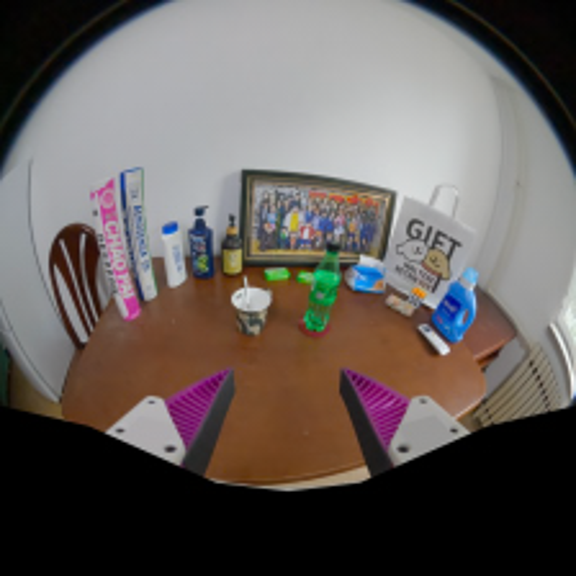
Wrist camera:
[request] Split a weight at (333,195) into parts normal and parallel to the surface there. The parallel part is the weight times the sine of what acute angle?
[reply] approx. 82°
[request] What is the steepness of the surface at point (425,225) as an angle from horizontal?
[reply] approx. 88°
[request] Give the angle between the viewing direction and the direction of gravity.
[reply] approx. 55°
